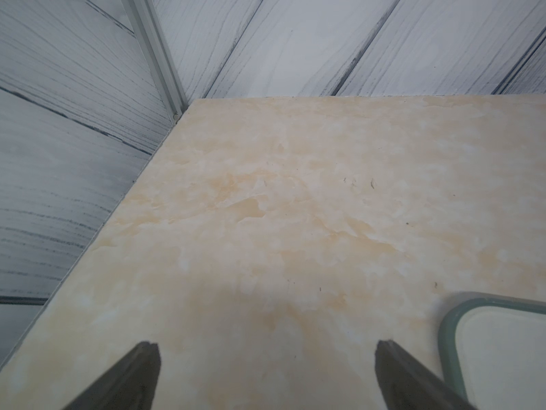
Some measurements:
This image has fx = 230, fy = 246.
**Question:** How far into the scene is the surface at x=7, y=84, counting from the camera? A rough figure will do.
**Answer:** Approximately 199 millimeters.

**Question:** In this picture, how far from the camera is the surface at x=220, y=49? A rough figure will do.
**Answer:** Approximately 354 millimeters.

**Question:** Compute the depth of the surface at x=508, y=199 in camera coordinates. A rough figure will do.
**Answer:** Approximately 226 millimeters.

